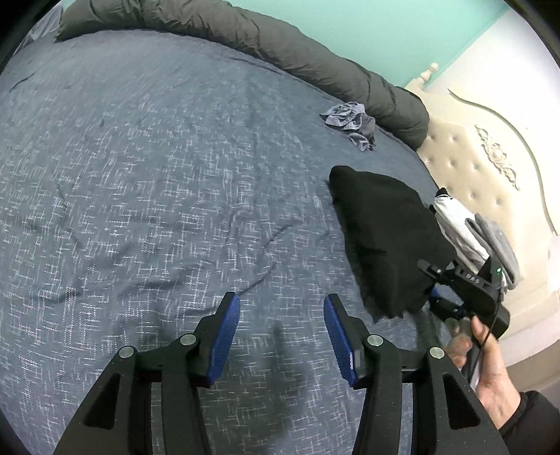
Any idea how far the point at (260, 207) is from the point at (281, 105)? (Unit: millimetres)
329 millimetres
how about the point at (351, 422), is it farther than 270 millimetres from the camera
no
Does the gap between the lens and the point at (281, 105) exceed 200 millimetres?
yes
